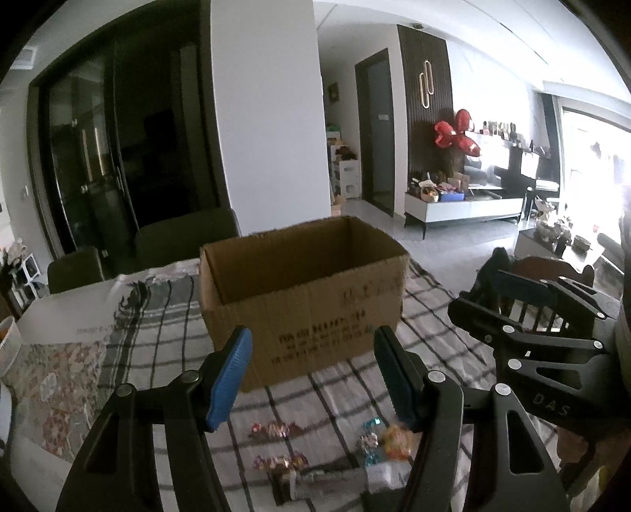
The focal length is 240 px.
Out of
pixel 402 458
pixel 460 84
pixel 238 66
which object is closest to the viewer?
pixel 402 458

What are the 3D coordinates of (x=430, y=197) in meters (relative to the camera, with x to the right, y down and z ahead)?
(1.096, -0.660, 2.017)

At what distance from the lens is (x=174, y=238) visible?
0.66 meters

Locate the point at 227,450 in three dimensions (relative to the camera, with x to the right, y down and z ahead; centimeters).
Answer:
(-9.9, 21.1, 20.8)

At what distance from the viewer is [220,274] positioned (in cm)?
34.0

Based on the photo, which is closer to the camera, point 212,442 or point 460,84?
point 212,442

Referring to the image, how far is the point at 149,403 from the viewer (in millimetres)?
62

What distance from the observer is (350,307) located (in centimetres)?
26.2

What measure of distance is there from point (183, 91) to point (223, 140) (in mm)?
506

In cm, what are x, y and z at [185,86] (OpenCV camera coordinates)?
(-76.9, -110.1, 100.4)

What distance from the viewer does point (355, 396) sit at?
0.884 feet

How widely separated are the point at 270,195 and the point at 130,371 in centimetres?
120.8

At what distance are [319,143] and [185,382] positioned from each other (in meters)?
1.42

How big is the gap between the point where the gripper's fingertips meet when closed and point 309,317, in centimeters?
11.7

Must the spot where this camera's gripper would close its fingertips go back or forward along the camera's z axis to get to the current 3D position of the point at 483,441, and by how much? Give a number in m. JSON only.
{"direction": "back", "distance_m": 0.081}

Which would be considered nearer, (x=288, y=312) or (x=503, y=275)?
(x=503, y=275)

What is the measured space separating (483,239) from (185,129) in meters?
2.92

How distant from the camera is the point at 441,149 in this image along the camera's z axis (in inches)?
85.34

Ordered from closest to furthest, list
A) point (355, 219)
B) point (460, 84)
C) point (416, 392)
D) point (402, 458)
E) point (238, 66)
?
point (416, 392) < point (402, 458) < point (355, 219) < point (238, 66) < point (460, 84)

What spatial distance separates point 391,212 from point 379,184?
503 millimetres

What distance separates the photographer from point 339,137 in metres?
3.70

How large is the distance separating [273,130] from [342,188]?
95.90 inches

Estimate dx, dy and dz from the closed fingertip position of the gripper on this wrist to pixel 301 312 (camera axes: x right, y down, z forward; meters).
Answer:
(-0.011, 0.010, 0.108)

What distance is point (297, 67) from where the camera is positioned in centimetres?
100.2

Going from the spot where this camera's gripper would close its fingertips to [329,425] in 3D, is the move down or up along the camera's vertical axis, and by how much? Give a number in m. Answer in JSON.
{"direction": "down", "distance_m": 0.147}

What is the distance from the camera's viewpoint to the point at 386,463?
186mm

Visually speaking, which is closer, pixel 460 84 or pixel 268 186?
pixel 268 186
